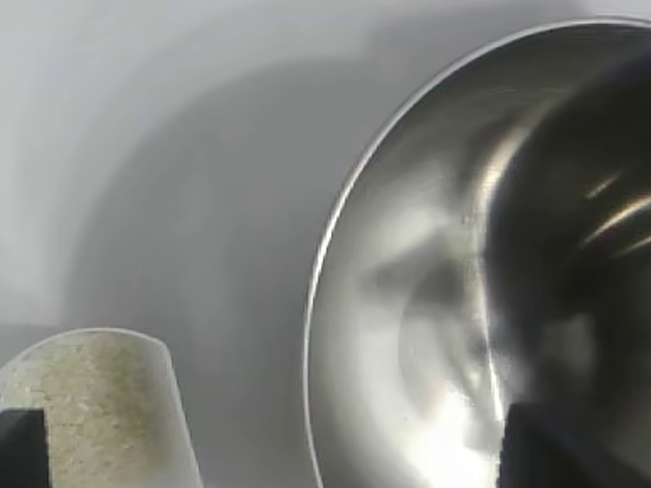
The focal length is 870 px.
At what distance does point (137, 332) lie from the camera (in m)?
0.326

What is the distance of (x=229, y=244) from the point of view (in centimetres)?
33.9

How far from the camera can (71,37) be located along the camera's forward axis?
1.066ft

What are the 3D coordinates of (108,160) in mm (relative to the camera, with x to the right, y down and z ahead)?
(-82, -32, 326)

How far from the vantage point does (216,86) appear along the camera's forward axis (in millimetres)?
341

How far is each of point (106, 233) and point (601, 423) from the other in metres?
0.216

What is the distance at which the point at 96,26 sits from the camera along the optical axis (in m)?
0.328

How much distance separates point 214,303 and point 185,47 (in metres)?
0.100

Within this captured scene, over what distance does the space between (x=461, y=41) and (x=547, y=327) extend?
12.6 cm

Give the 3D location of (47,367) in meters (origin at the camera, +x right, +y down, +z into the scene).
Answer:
(-0.095, 0.043, 0.294)

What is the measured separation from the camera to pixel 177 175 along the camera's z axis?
13.16 inches

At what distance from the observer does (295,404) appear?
1.124 ft

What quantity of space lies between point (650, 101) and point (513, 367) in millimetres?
118

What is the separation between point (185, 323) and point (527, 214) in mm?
147

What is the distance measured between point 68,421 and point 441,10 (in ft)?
0.737

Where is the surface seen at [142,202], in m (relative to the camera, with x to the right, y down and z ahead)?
(-0.070, -0.016, 0.329)

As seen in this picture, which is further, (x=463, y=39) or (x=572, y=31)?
(x=463, y=39)

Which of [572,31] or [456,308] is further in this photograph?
[456,308]

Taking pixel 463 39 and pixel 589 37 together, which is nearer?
pixel 589 37

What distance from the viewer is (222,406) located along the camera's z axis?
334mm

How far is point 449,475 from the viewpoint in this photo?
35.9cm
